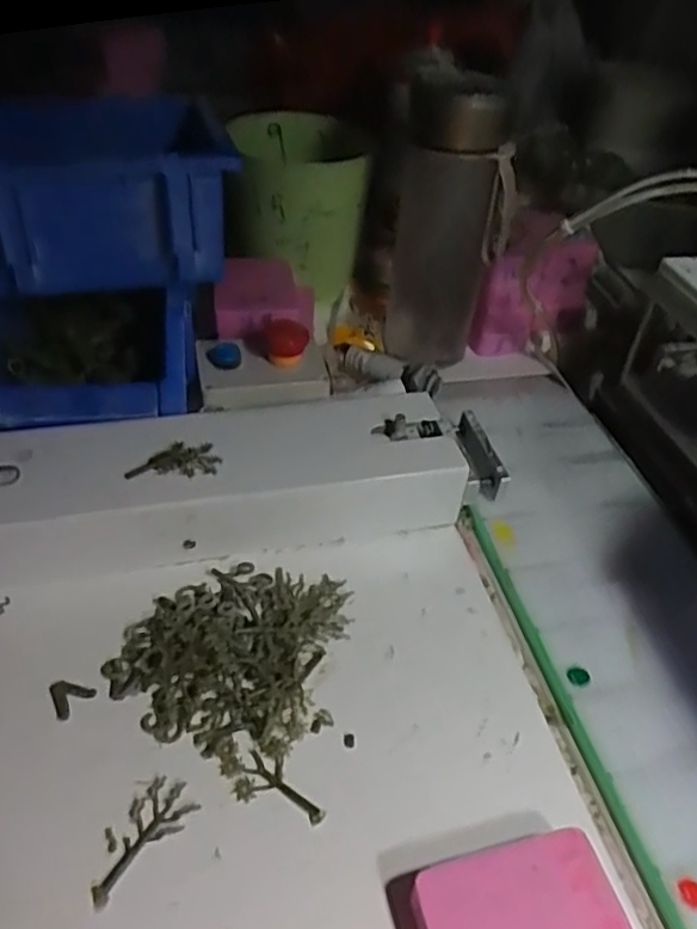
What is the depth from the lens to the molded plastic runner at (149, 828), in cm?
28.4
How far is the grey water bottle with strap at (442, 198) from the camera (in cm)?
53.8
